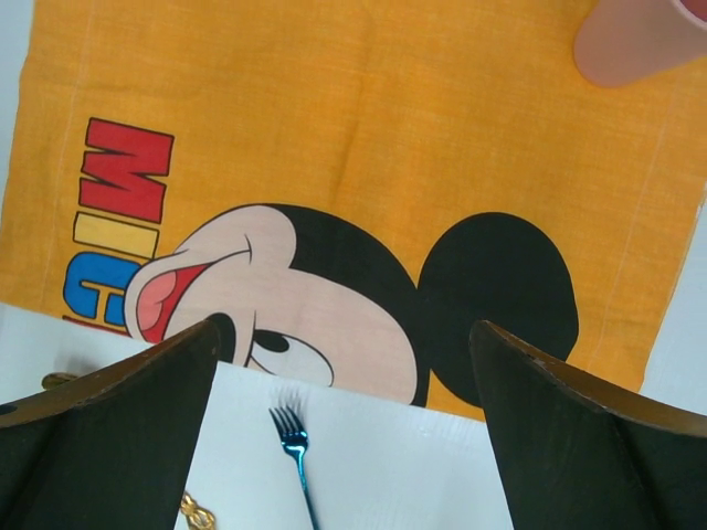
> Locate the orange cloth placemat with one point. If something is missing from the image, reply "can't see it".
(x=331, y=110)
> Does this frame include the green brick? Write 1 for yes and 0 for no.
0
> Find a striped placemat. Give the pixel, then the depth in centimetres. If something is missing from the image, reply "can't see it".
can't see it
